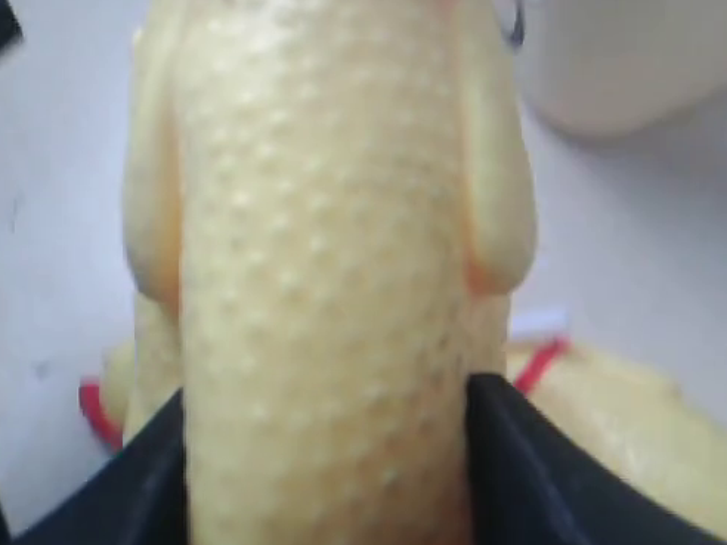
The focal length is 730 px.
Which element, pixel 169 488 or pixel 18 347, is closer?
pixel 169 488

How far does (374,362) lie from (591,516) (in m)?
0.03

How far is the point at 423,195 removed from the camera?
95mm

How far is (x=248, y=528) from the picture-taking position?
88 mm

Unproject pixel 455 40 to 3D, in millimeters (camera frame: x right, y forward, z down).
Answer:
(13, 104, -33)

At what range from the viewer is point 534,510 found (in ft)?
0.29

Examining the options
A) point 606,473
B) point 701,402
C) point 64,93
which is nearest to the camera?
point 606,473

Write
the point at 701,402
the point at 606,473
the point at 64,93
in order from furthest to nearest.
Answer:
the point at 64,93, the point at 701,402, the point at 606,473

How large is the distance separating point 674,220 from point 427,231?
35.1 centimetres

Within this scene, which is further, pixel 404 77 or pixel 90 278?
pixel 90 278

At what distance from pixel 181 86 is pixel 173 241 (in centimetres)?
2.1

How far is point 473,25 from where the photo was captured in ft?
0.35

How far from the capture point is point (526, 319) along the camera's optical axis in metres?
0.40

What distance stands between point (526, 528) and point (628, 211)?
0.35m

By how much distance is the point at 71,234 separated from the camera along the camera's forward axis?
1.453ft

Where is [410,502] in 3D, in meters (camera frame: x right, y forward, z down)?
(0.006, 0.092, 0.028)

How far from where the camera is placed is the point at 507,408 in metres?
0.10

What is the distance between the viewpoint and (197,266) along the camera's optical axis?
94 millimetres

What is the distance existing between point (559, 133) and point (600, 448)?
0.646 ft

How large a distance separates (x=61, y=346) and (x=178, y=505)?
1.170 feet

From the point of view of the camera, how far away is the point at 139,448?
0.312 feet

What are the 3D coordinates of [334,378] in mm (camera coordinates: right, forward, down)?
(-3, 88, 13)

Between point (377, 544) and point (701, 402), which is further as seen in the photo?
point (701, 402)
